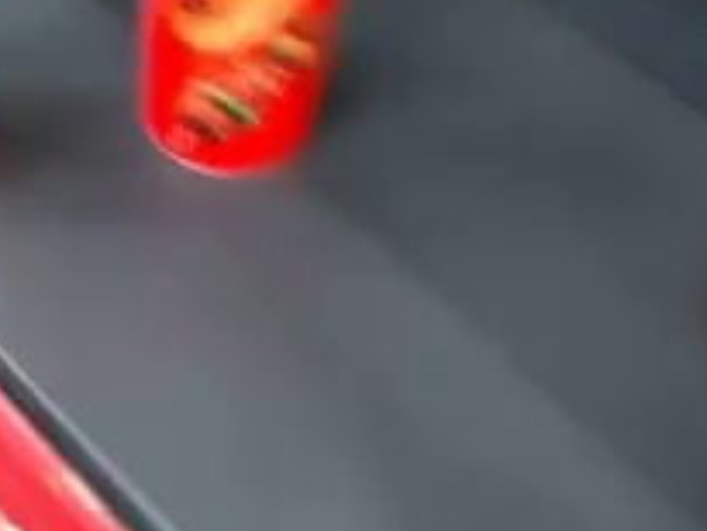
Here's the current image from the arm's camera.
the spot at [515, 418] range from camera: 403mm
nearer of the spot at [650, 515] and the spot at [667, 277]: The spot at [650, 515]
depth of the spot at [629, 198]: 473mm
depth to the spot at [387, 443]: 387mm
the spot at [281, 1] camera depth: 374mm
